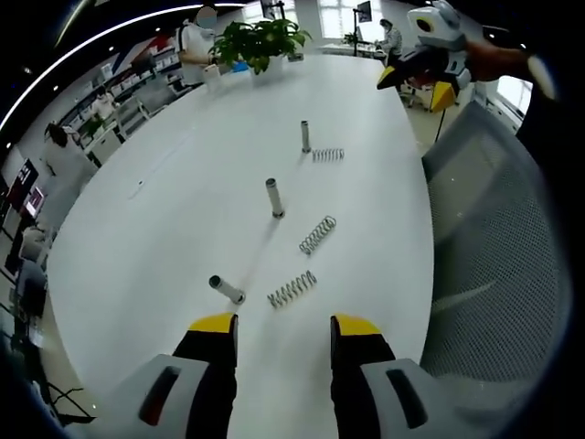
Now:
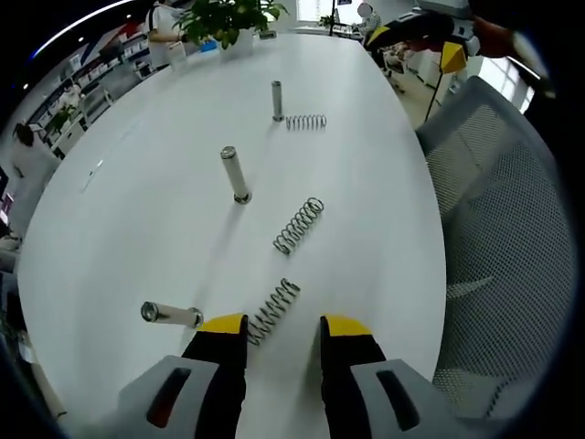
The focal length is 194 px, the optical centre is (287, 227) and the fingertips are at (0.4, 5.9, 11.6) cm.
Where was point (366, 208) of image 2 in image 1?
[370, 224]
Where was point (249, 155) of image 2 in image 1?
[282, 180]
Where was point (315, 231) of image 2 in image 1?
[330, 240]
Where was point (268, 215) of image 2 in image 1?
[296, 227]
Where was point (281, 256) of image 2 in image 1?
[304, 256]
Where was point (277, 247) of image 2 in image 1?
[301, 249]
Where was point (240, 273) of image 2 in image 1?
[275, 266]
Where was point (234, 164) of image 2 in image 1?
[275, 190]
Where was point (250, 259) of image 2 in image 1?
[282, 257]
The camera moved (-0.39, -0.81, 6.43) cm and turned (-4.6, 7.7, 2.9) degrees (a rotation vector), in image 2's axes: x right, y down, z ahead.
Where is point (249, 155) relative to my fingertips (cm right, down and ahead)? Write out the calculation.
In image 1: (282, 180)
Lens distortion: small
Without the rotation = (282, 180) rotated by (4.6, -7.7, -2.9) degrees = (252, 163)
Parallax in y = 163 − 155 = 8 px, too small to triangulate
Depth ≈ 20.8 cm
Right of the camera ≈ -4.4 cm
Down from the camera ≈ -8.3 cm
Offset = (right, down, depth) − fingertips = (-4.4, -8.3, 20.8) − (0.4, 5.9, 11.6) = (-4.8, -14.2, 9.2) cm
Would the fingertips close on that exact spot? no
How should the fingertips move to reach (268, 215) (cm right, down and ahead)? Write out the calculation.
In image 1: (296, 227)
Lens distortion: small
Without the rotation = (296, 227) rotated by (4.6, -7.7, -2.9) degrees = (269, 212)
Parallax in y = 212 − 215 = -3 px, too small to triangulate
Depth ≈ 17.0 cm
Right of the camera = (x − centre x) × depth ÷ focal length = (268 − 287) × 17.0 ÷ 194 = -1.7 cm
Down from the camera = (y − centre y) × depth ÷ focal length = (215 − 227) × 17.0 ÷ 194 = -1.1 cm
Offset = (right, down, depth) − fingertips = (-1.7, -1.1, 17.0) − (0.4, 5.9, 11.6) = (-2.1, -7.0, 5.4) cm
Would the fingertips close on that exact spot? no
